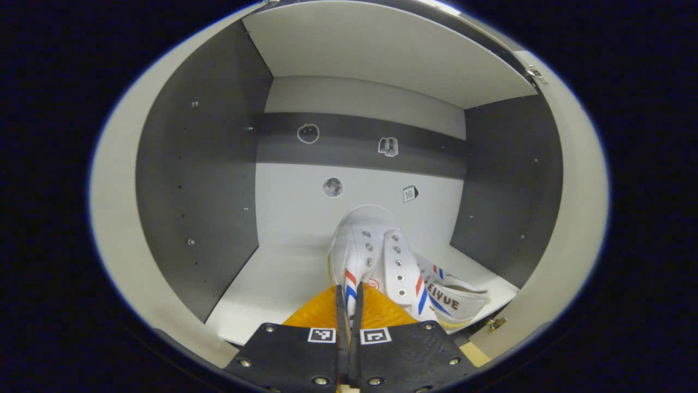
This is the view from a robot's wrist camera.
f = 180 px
What distance is the spot at pixel column 335, row 316 from the camera at? roughly 7.9 cm
From this vantage point, how far off is the spot at pixel column 359, row 307? roughly 8.7 cm
The spot at pixel column 312, row 315 is how far from the camera? roughly 7.8 cm
From this vantage point, how far off is the spot at pixel column 392, row 319? roughly 7.4 cm
Say the depth of the spot at pixel column 338, row 298. roughly 9.9 cm
Along the viewing direction, how far away is the spot at pixel column 365, row 293? roughly 10.3 cm
how far the spot at pixel column 359, row 307 from the spot at pixel column 338, row 298 roughly 1.8 cm
